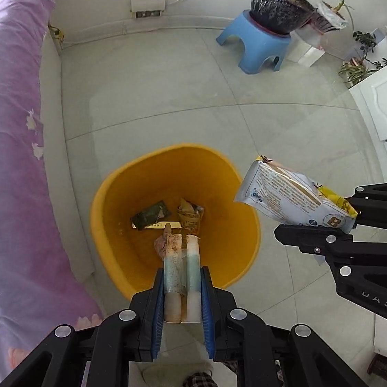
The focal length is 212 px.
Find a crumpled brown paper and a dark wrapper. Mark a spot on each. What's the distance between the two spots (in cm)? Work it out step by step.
Crumpled brown paper: at (191, 215), depth ≈ 46.0 cm
Dark wrapper: at (149, 215), depth ≈ 47.1 cm
Offset across the image ≈ 9.3 cm
Depth offset = 47.1 - 46.0 = 1.1 cm
Distance = sqrt(offset across the image^2 + depth offset^2) = sqrt(9.3^2 + 1.1^2) = 9.4 cm
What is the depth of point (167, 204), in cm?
49.4
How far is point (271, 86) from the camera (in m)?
0.762
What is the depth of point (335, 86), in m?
0.883
